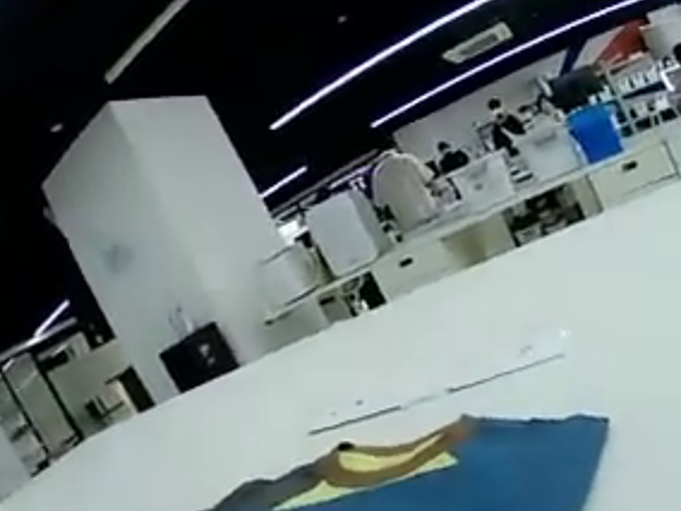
Question: Checking: how far is point 248,202 from my camera right now?
Answer: approximately 3.48 m

Question: Does the camera see point 202,428 at a greater distance than point 449,452? True or false?
Answer: true

Question: Depth estimate for point 190,197, please.
Answer: approximately 3.05 m

Question: For this image, determine the depth of point 629,32.
Answer: approximately 4.93 m

Question: Checking: how far is point 392,121 from my camera right now?
Answer: approximately 6.03 m

Question: What's the depth to point 540,58?
Answer: approximately 5.45 m

